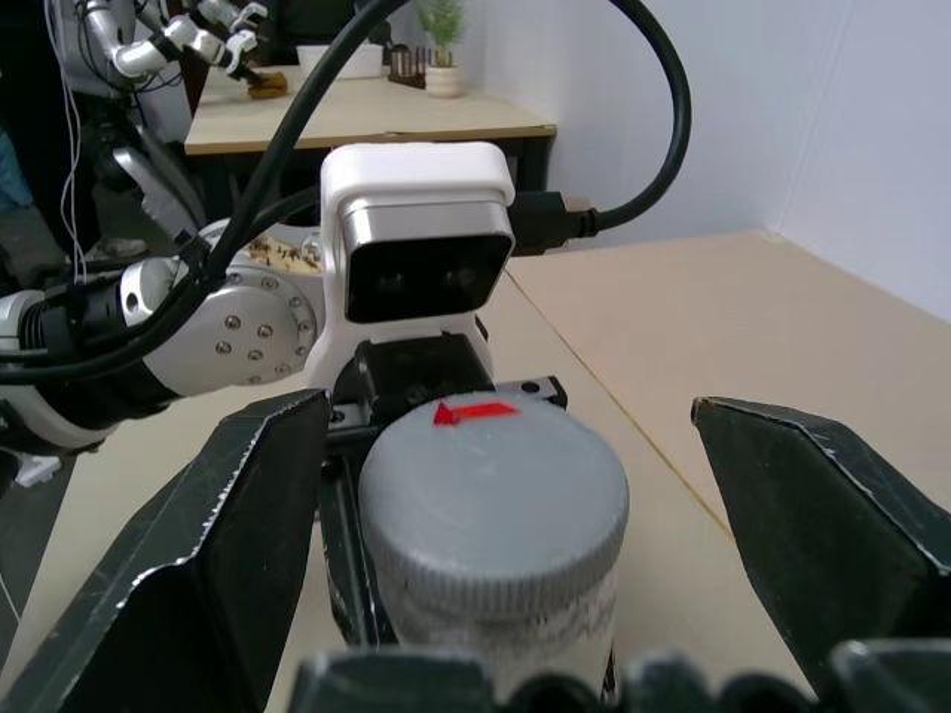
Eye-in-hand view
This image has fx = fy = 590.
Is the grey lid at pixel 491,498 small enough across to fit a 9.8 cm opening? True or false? True.
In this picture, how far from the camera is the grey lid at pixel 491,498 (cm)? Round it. 9 cm.
